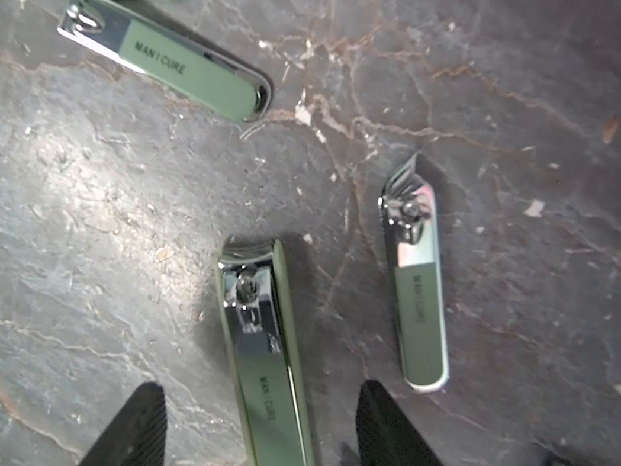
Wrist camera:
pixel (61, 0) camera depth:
4 in
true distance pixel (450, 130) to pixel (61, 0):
4 in
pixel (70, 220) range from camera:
4 in
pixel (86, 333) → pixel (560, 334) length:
5 in
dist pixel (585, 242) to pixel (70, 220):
6 in
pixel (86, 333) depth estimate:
5 in
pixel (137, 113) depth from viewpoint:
4 in
